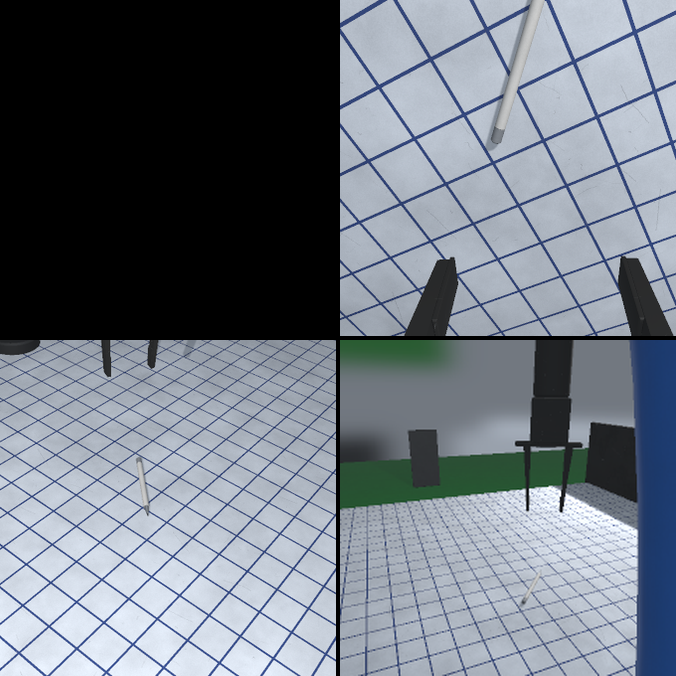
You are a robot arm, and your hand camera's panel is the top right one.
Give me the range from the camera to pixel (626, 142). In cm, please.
about 26.0 cm
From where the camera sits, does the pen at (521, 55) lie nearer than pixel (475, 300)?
yes
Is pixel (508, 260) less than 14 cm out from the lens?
no
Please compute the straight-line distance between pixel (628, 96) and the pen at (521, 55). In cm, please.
about 7.0 cm
